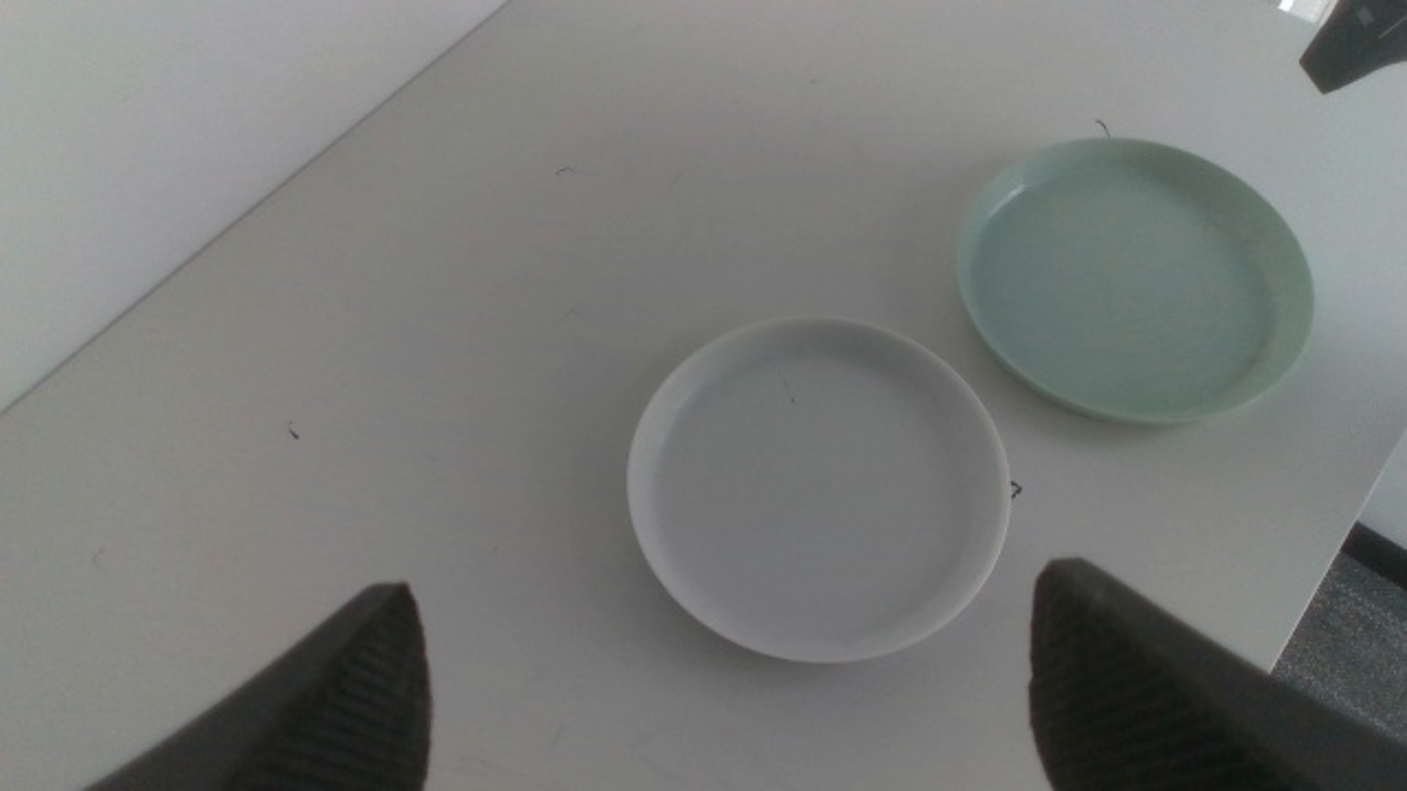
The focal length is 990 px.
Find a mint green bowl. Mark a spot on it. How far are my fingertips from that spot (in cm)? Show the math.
Where the fingertips would meet: at (736, 654), depth: about 11.9 cm
Mint green bowl: at (1135, 284), depth: about 56.3 cm
Ahead = object depth - fingertip depth = 56.3 - 11.9 = 44.4 cm
Right of the fingertips: about 23.9 cm
Down from the fingertips: about -9.4 cm
Total distance = sqrt(ahead^2 + right^2 + down^2) = sqrt(44.4^2 + 23.9^2 + (-9.4)^2) = 51.3 cm
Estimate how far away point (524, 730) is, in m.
0.465
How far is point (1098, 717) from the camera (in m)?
0.102
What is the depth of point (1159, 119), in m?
0.627
